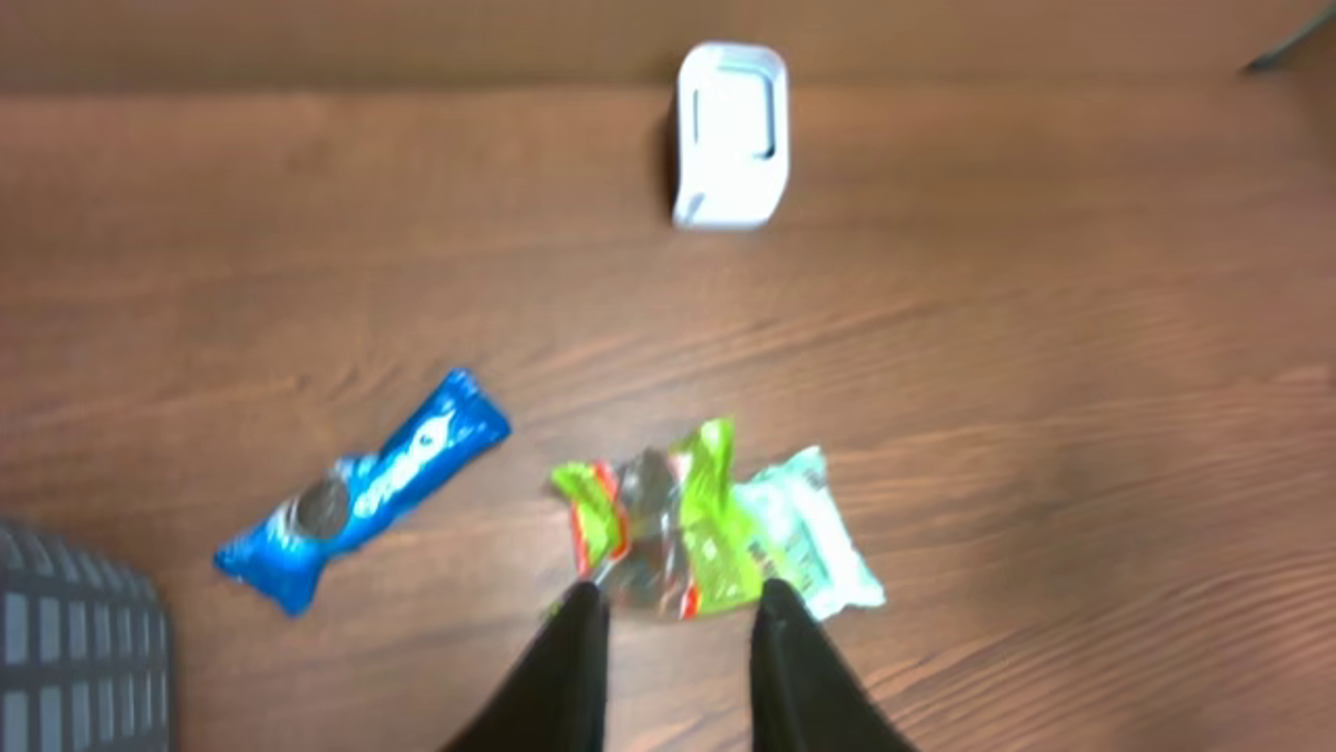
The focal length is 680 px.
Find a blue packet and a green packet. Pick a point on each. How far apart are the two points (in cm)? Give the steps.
Blue packet: at (372, 487), depth ≈ 44.2 cm
Green packet: at (683, 539), depth ≈ 44.8 cm
Gap across the image ≈ 20.6 cm
Depth gap = 44.8 − 44.2 = 0.6 cm
Straight-line distance = √(gap across the image² + depth gap²) = √(20.6² + 0.6²) = 20.6 cm
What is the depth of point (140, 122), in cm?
52.7
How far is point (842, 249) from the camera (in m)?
0.621
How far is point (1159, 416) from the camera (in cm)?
63.1
